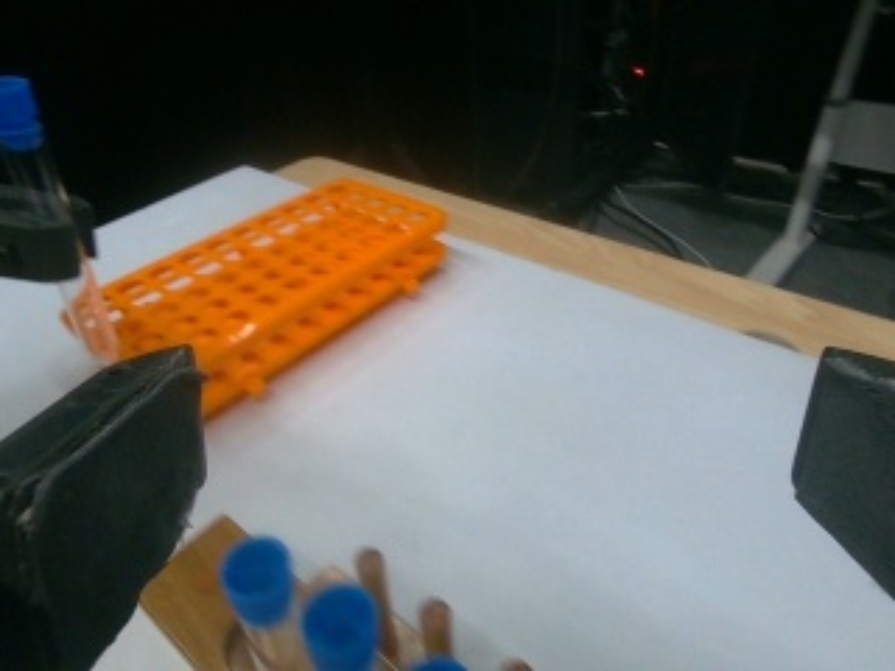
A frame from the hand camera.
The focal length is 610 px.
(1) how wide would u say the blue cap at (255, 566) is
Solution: Approximately 0.016 metres.
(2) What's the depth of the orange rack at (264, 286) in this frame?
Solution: Approximately 0.383 metres.
